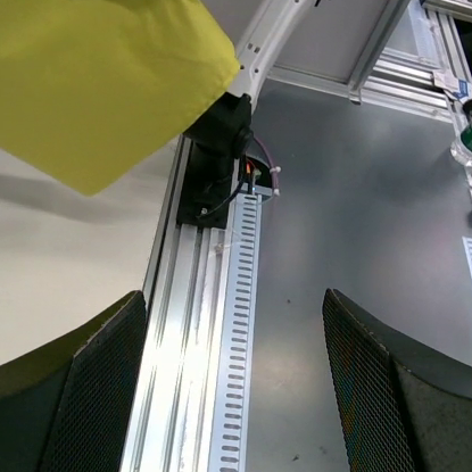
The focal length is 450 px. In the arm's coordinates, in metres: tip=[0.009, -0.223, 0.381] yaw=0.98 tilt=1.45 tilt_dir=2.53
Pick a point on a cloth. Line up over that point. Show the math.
Cloth: at (81, 82)
Going straight down, the gripper lands at: (161, 453)
Offset right in the image ≈ -0.115 m
Offset up in the image ≈ 0.292 m
Image right, in the arm's axes = (cos(yaw), sin(yaw)) = (cos(0.98), sin(0.98)) = (0.557, 0.830)
Image up, in the arm's axes = (-sin(yaw), cos(yaw)) = (-0.830, 0.557)
Move = offset right × image right + offset up × image up = -0.115 × (0.557, 0.830) + 0.292 × (-0.830, 0.557) = (-0.306, 0.067) m
New position = tip + move = (0.009, -0.223) + (-0.306, 0.067) = (-0.297, -0.156) m
Distance to move = √((-0.306)² + 0.067²) = 0.313 m
Lined up already (within 0.02 m)? 0.313 ≥ 0.02, so no
